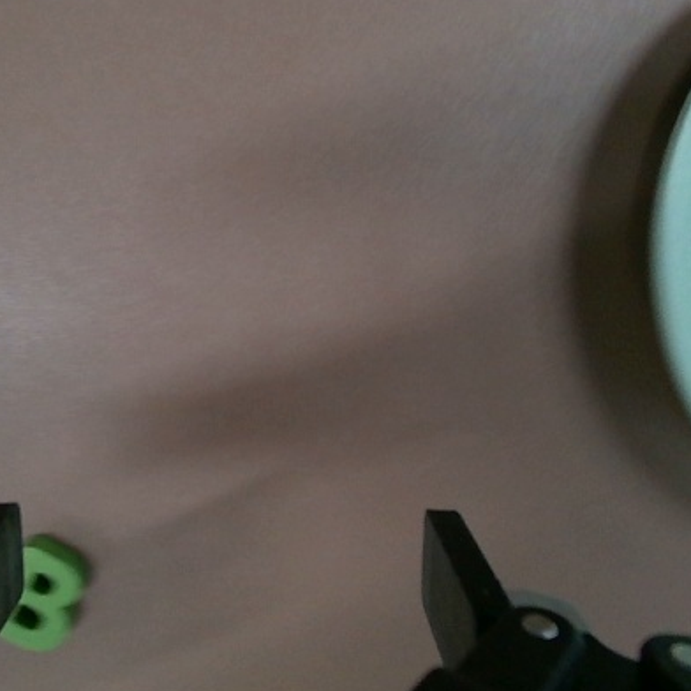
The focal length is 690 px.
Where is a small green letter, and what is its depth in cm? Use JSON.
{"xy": [39, 624], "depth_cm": 21.3}
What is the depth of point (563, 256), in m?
0.21
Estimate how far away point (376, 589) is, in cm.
22.0
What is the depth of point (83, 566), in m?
0.22
